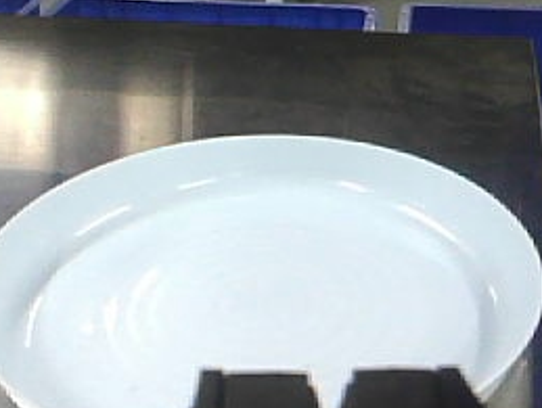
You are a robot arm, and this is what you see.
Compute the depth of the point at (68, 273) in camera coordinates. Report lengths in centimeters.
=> about 36.8 centimeters
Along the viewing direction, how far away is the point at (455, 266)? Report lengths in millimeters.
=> about 361 millimeters
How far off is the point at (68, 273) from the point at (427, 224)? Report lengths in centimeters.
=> about 13.1 centimeters
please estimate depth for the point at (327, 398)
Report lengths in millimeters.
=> about 307 millimeters
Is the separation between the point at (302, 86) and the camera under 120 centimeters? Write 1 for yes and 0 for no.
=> 1
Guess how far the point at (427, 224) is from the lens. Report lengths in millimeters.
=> about 380 millimeters
